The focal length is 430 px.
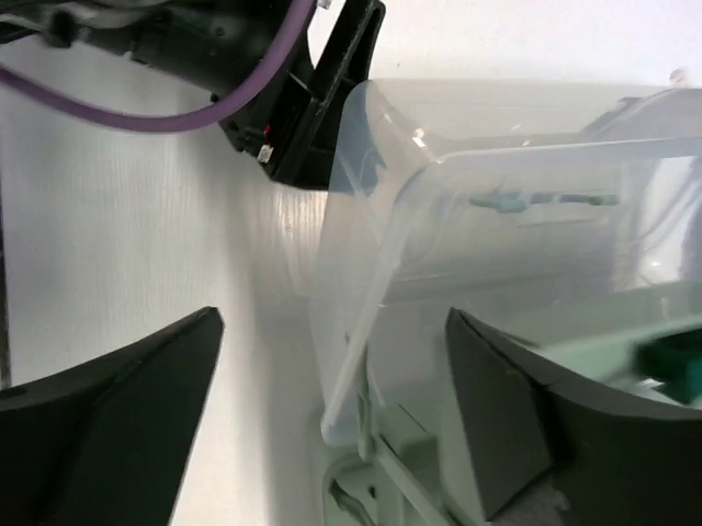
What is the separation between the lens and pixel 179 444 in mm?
117

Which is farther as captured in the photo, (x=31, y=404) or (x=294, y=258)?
(x=294, y=258)

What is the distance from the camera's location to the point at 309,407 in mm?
394

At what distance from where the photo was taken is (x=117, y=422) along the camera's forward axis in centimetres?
8.6

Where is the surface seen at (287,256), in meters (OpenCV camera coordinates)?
(-0.054, -0.011, 0.366)

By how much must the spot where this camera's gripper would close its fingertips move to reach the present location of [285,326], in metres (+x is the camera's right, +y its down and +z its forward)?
(-0.051, 0.033, 0.225)

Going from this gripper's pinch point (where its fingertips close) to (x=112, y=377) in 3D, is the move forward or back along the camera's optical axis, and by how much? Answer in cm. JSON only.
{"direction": "back", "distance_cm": 6.4}

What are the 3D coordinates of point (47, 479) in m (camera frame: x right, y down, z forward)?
(-0.047, 0.033, 0.066)

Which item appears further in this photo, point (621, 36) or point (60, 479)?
point (621, 36)

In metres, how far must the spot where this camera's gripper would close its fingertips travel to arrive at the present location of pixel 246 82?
0.122

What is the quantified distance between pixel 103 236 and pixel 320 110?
0.209 m

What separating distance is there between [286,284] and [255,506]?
0.209 m

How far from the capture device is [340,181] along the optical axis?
25.7cm

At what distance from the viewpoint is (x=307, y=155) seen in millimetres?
233

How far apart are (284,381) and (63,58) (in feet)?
0.975

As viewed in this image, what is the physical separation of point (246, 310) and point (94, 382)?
283mm

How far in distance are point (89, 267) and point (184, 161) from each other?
10.7cm

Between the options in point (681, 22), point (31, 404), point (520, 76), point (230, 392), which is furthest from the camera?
point (681, 22)

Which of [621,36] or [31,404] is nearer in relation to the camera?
[31,404]

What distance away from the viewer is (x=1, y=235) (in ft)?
0.983

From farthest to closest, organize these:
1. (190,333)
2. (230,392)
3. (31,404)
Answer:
(230,392), (190,333), (31,404)

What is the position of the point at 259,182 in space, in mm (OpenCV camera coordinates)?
(-75, -71, 349)

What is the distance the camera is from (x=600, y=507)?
0.214 ft

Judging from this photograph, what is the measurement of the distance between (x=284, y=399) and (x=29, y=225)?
240mm

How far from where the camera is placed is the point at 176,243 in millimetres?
336

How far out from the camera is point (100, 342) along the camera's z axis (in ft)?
1.082

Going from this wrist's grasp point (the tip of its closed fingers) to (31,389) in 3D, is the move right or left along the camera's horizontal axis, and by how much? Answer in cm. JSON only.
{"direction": "left", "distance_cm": 5.3}
